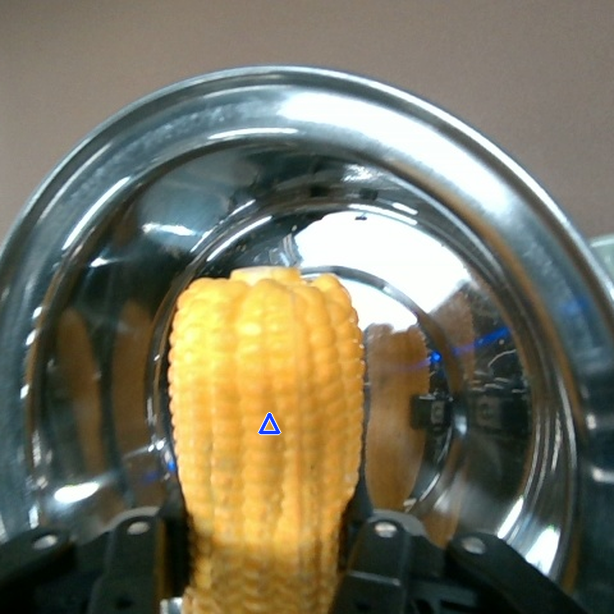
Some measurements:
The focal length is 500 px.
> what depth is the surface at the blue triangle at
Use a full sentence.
The estimated depth of the surface at the blue triangle from the camera is 11.6 cm.
